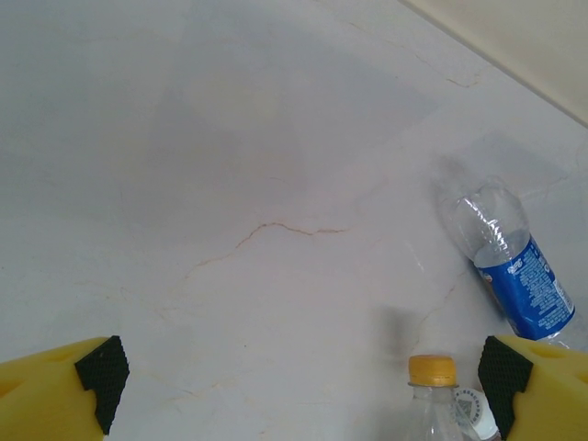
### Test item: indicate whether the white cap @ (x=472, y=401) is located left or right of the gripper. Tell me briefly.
Right!

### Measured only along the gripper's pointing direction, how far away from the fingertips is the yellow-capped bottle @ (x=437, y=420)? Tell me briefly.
Approx. 8.6cm.

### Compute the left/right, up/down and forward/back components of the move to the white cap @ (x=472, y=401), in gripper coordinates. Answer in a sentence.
You'd move 12.3cm right, 15.2cm down and 10.3cm forward.

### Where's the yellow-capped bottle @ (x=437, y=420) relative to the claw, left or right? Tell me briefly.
Right, no doubt.

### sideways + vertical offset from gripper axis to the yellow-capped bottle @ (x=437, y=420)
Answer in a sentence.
You'd move 9.2cm right and 14.8cm down.

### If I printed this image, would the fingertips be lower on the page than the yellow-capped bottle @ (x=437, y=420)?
No.

